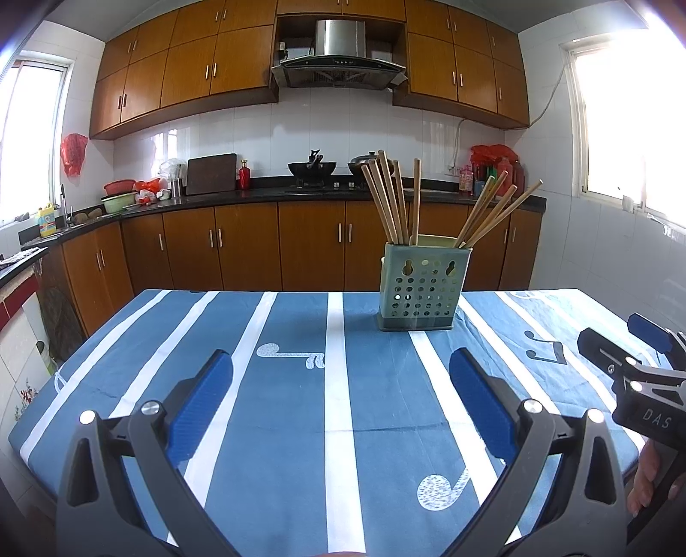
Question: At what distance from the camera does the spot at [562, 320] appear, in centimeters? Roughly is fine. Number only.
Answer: 42

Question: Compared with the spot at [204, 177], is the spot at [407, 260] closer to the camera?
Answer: yes

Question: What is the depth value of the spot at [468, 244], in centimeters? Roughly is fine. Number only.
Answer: 36

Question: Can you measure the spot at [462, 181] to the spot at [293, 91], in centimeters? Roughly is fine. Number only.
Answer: 154

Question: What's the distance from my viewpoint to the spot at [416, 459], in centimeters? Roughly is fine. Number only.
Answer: 20

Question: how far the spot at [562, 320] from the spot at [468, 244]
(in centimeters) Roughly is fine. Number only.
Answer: 34

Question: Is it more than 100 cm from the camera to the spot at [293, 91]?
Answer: yes

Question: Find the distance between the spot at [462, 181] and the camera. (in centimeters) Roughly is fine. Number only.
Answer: 192

